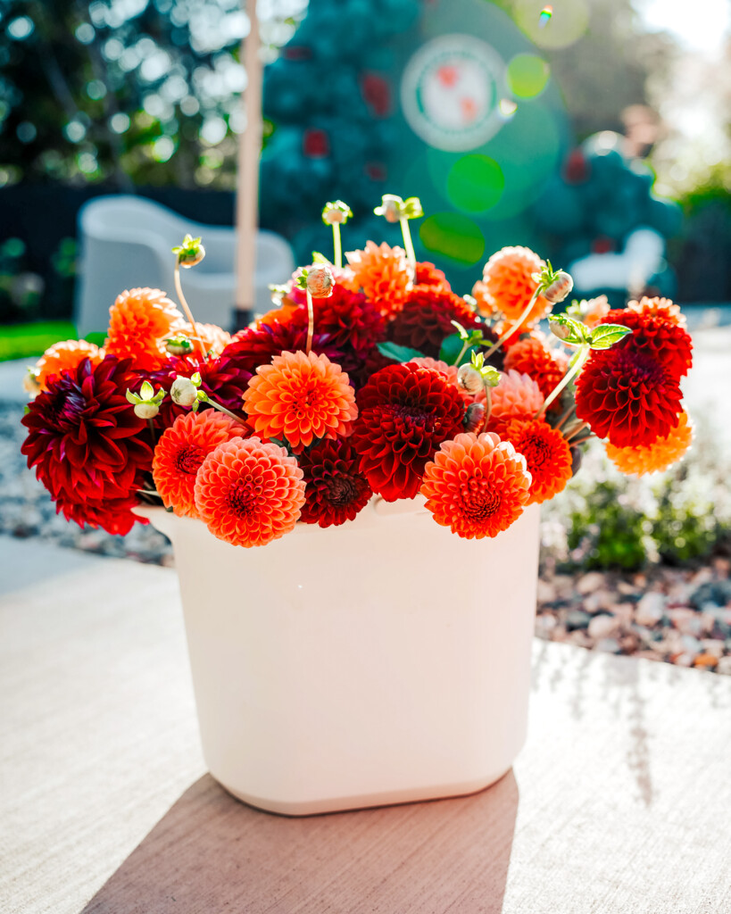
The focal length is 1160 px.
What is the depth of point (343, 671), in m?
0.982
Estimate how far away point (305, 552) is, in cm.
94.4
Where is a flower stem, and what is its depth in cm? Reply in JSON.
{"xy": [187, 310], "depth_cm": 95.7}
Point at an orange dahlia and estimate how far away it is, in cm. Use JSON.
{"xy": [476, 486], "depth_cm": 84.3}
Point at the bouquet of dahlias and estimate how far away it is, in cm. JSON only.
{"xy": [355, 396], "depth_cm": 94.6}
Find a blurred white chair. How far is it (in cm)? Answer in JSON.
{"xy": [150, 261], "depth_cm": 345.0}
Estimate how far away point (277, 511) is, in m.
0.851
